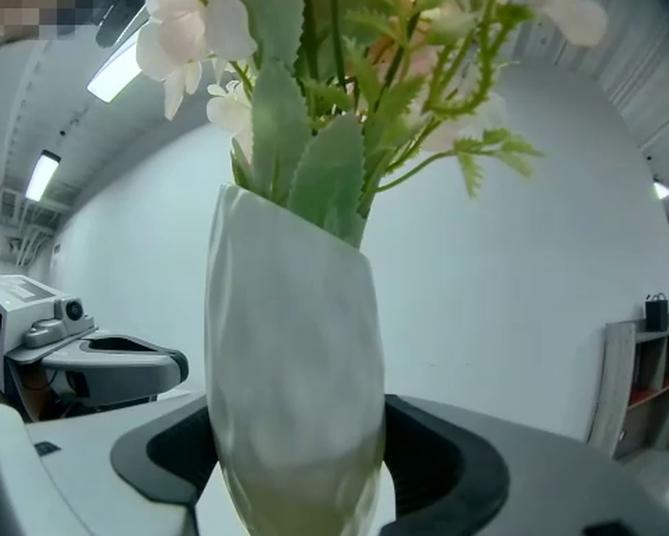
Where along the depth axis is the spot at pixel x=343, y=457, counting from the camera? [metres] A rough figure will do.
Around 0.07 metres
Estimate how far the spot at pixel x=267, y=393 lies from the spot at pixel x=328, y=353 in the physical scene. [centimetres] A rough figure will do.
Around 3 centimetres
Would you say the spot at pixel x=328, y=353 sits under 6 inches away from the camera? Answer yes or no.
Yes
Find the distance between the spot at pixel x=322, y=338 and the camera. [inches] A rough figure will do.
Around 3 inches
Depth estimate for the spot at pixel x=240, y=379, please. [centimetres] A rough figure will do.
Around 7 centimetres
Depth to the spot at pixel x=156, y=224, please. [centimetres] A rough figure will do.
Around 96 centimetres
